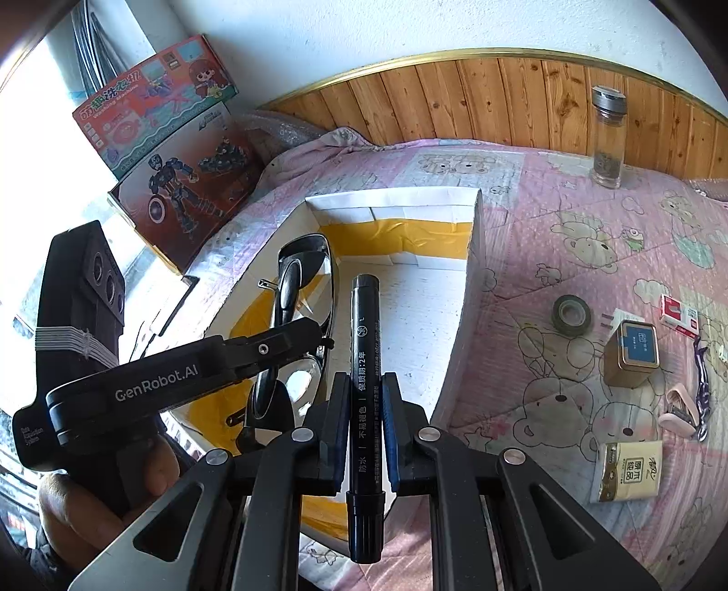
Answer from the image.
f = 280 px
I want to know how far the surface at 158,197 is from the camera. Around 21.4 in
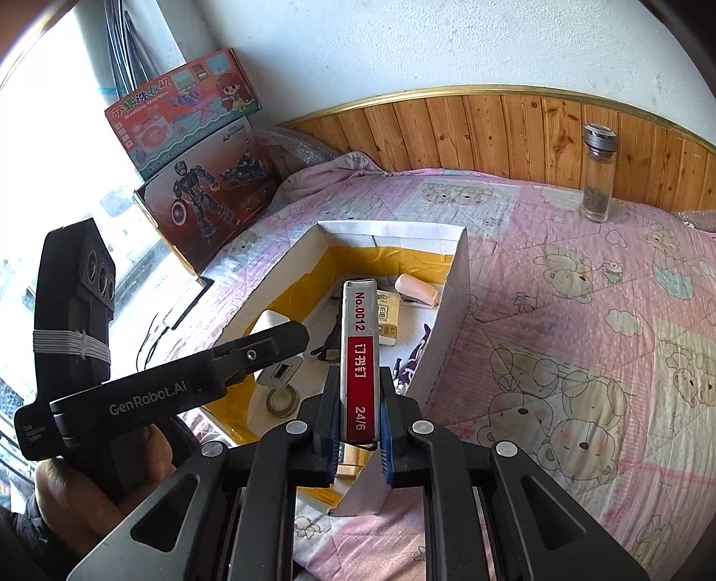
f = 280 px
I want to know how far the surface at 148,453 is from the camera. Around 3.7 in
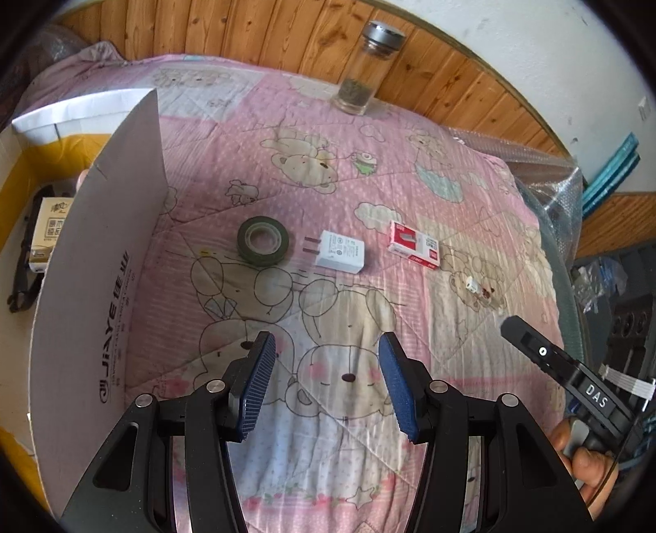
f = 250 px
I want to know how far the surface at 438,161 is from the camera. Around 16.8 in
